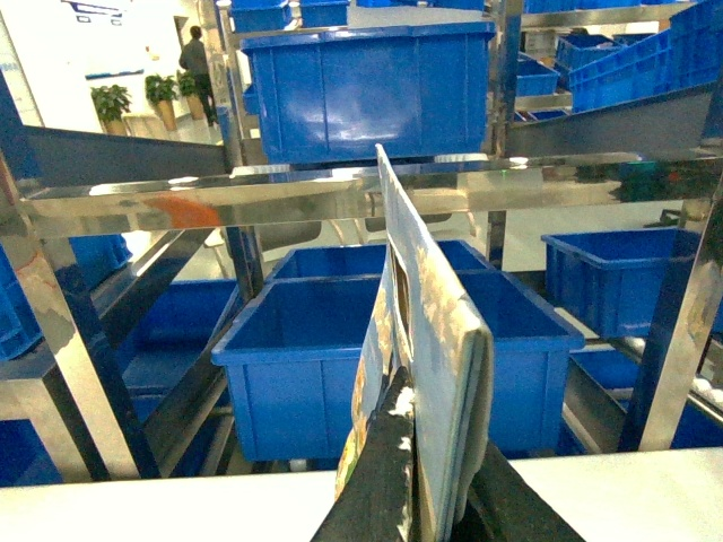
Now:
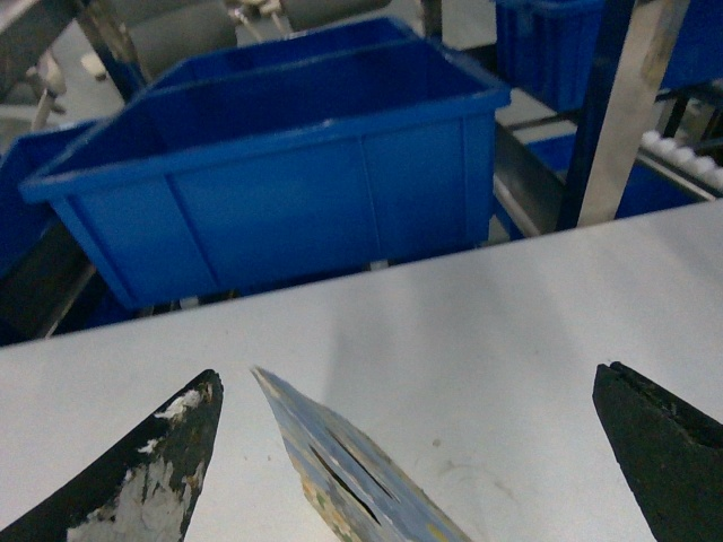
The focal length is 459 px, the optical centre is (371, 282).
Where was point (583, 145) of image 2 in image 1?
[643, 387]
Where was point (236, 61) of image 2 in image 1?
[333, 258]
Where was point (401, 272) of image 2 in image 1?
hidden
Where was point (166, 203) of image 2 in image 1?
[312, 381]
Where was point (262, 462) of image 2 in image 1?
out of view
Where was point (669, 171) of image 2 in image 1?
[706, 406]
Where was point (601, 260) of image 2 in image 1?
[663, 484]
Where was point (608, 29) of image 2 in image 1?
[663, 317]
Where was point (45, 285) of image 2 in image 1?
[168, 425]
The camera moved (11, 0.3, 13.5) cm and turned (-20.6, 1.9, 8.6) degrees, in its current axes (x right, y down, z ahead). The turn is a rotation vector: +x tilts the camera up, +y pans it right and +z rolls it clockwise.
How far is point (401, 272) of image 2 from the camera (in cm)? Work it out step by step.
Same point in image 1: hidden, so can't triangulate
Estimated depth: about 42.8 cm
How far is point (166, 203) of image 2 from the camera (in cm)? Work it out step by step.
Same point in image 1: (312, 381)
Lens distortion: small
Corrected for the turn = (312, 381) rotated by (20.6, -1.9, -8.6) degrees = (300, 223)
Parallax in x = 300 - 166 = 134 px
Pixels from centre = 300 - 371 = -71 px
Depth = (focal length * move right - pixels from centre * move ahead) / parallax = (459 * 11 - (-71) * 13.5) / 134 = (5049 - (-958.5)) / 134 = 6007.5 / 134 = 44.8 cm
